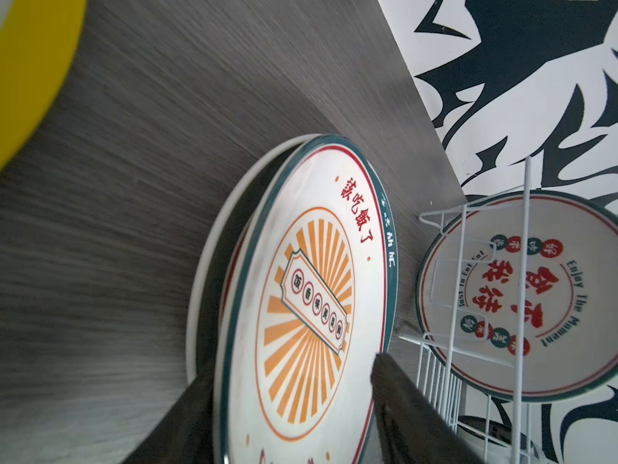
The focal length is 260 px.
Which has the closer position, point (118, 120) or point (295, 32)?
point (118, 120)

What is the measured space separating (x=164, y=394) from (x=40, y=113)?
11.3cm

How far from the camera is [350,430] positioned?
0.19 meters

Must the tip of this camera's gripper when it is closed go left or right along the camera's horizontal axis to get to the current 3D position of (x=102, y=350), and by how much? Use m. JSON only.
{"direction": "left", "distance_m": 0.077}

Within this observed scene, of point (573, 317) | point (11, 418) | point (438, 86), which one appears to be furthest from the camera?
point (438, 86)

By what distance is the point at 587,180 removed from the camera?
0.53m

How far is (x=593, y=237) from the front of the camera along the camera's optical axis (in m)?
0.25

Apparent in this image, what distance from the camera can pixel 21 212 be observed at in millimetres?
80

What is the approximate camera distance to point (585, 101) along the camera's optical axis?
0.37 meters

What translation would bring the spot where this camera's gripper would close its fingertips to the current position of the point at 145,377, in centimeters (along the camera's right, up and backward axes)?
(-6.7, -1.2, -1.5)

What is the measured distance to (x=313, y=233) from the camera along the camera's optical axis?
16.2cm

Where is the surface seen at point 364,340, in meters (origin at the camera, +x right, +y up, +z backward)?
(0.045, -0.084, -0.219)

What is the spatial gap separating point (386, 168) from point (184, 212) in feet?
0.76

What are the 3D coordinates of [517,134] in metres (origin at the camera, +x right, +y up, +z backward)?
(0.357, 0.157, -0.457)

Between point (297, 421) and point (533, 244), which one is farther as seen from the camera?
point (533, 244)

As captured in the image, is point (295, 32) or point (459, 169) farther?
point (459, 169)

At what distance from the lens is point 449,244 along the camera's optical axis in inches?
14.10

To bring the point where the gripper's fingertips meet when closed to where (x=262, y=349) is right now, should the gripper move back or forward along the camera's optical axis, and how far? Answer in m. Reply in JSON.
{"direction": "forward", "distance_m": 0.029}

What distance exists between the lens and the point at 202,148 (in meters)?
0.13

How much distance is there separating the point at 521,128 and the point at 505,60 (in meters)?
0.15

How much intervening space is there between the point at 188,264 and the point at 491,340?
11.89 inches

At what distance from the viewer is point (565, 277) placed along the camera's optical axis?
0.26m

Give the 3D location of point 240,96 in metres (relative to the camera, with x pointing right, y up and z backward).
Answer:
(-0.039, 0.072, -0.142)

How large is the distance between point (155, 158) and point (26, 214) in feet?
0.15

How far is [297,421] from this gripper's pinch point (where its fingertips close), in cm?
7.2

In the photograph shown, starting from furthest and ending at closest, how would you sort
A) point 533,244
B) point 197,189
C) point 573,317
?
point 533,244 > point 573,317 > point 197,189

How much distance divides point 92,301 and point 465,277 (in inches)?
14.43
